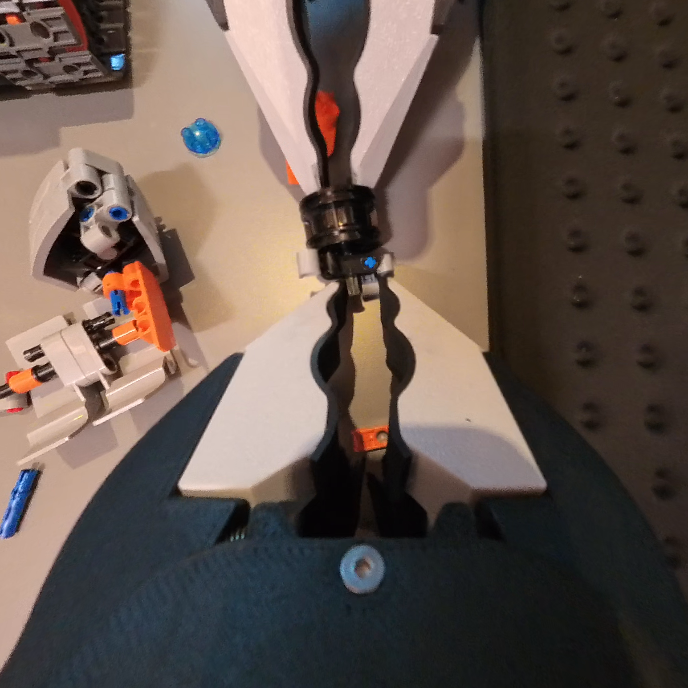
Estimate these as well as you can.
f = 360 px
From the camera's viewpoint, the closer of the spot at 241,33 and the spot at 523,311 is the spot at 241,33.
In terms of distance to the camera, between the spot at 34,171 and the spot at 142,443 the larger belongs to the spot at 34,171.
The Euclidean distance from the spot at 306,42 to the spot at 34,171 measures 5 inches.
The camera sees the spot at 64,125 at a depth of 7 inches.
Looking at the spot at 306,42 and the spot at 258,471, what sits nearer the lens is the spot at 258,471.
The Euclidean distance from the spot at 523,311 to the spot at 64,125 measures 9 inches.
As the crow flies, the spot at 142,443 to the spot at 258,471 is 1 inch.
